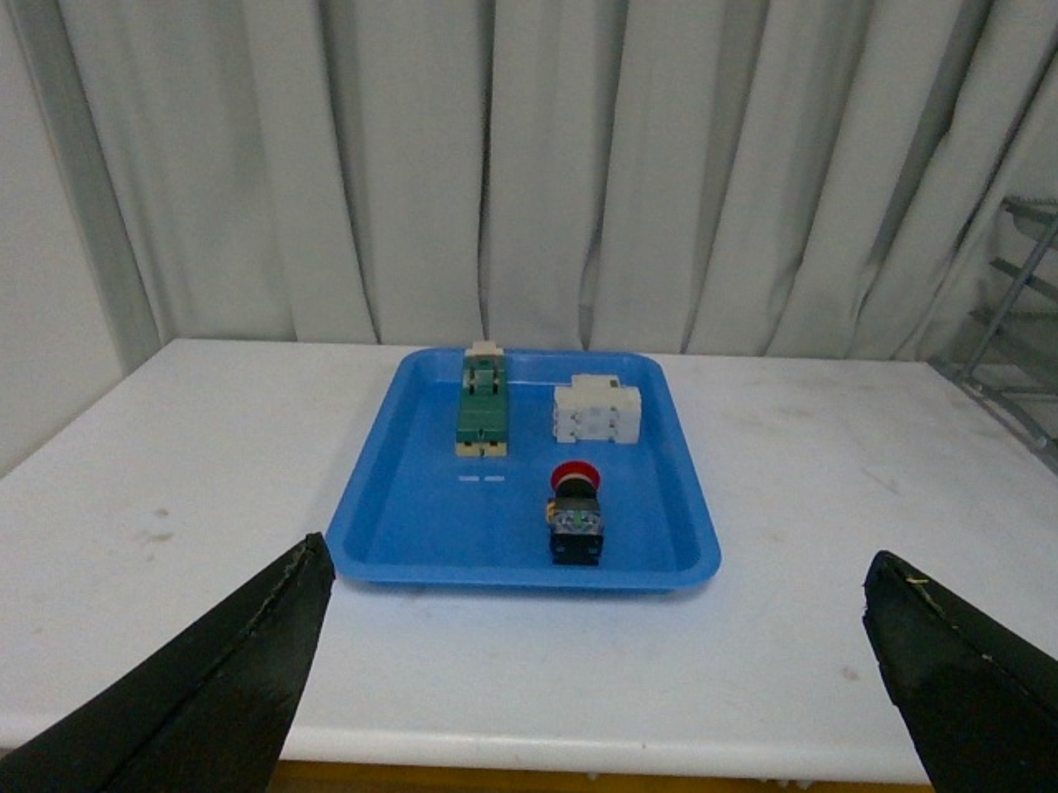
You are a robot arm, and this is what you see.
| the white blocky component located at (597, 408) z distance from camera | 580mm |
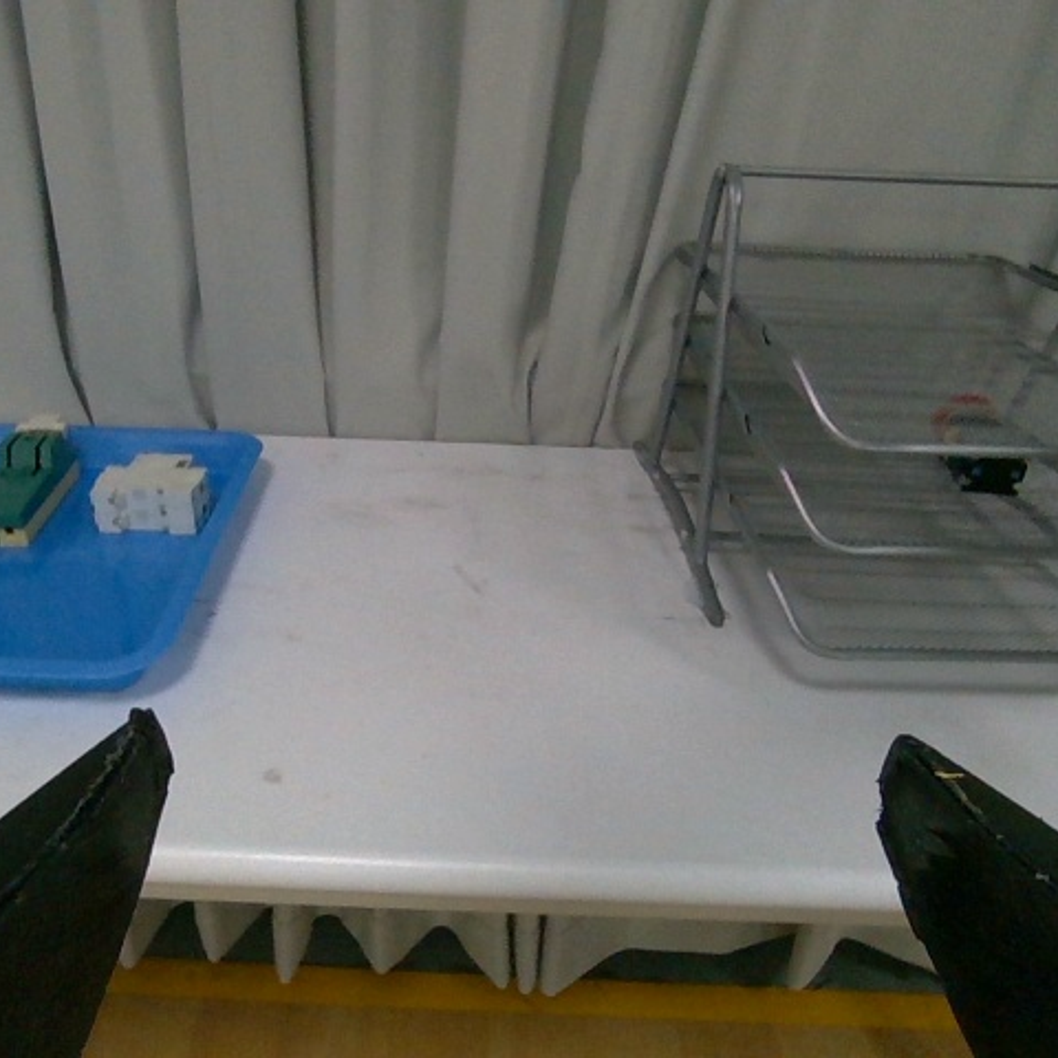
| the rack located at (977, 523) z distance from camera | 695mm |
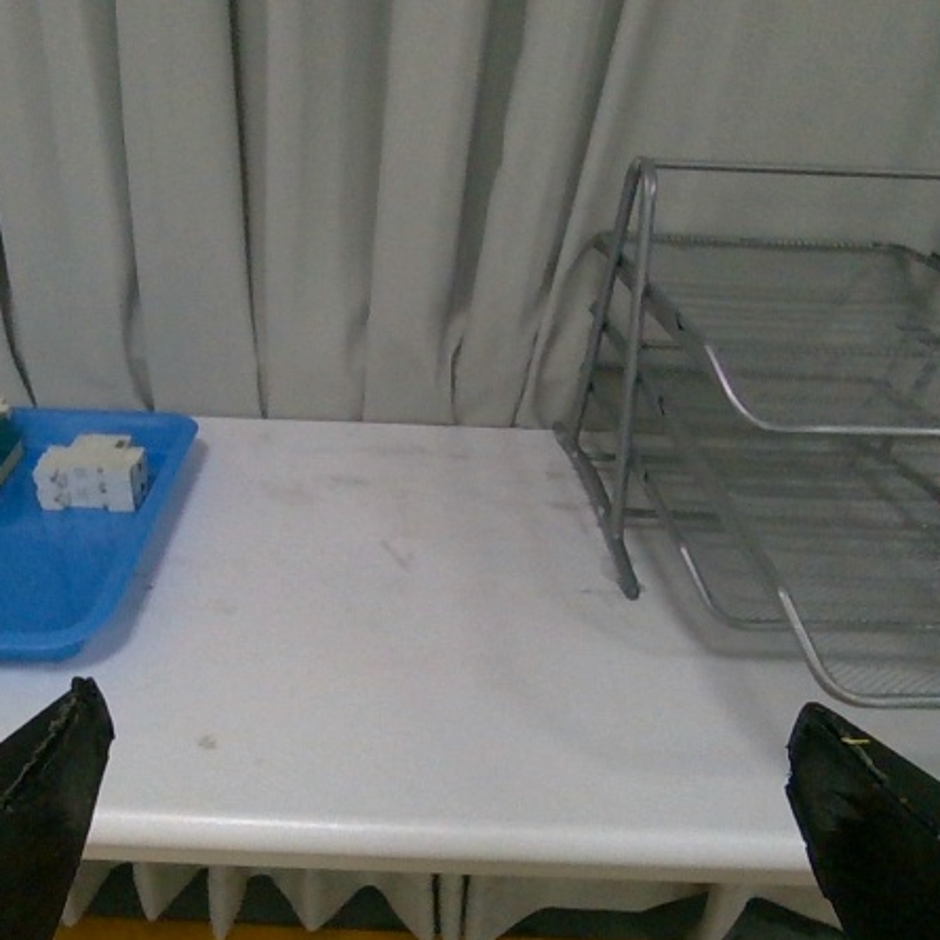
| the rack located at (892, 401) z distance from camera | 695mm |
